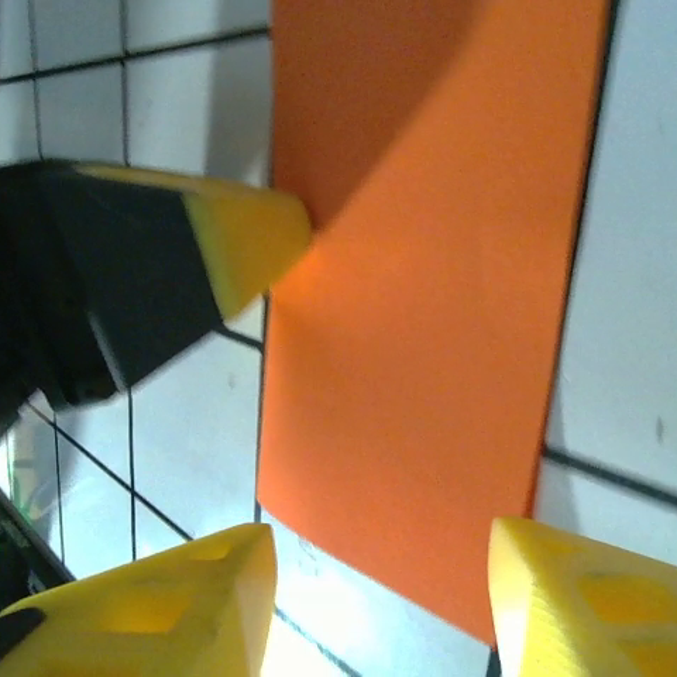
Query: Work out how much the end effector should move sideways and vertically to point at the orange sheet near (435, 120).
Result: 1.4 centimetres right, 6.1 centimetres up
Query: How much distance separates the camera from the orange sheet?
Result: 13.4 centimetres
